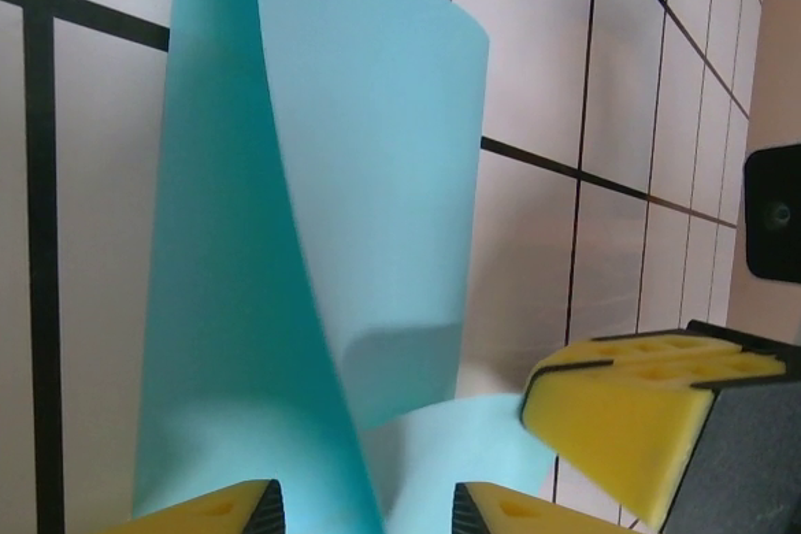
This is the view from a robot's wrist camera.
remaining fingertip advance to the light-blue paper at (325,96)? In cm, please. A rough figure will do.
6
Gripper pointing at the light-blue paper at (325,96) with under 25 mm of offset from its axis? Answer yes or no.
no
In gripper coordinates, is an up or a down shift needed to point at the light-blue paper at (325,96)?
up
